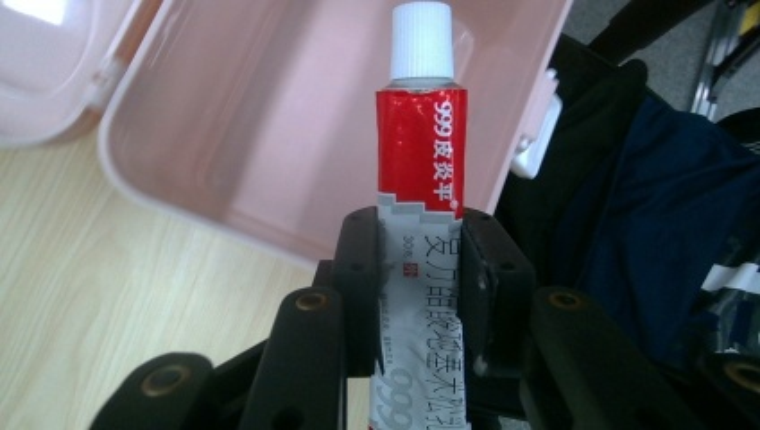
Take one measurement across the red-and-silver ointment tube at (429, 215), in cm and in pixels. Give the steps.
Real span ≈ 2.0 cm
Opposite edges: (379, 215), (461, 215)
Span in pixels = 461 - 379 = 82 px
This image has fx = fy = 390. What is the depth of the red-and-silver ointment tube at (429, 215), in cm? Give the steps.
Distance = focal length * real span / span in pixels = 390 * 2.0 / 82 = 9.5 cm
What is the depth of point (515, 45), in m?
0.230
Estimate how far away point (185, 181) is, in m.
0.262
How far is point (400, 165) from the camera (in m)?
0.093
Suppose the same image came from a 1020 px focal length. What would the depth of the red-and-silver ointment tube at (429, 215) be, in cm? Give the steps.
Distance = focal length * real span / span in pixels = 1020 * 2.0 / 82 = 24.9 cm
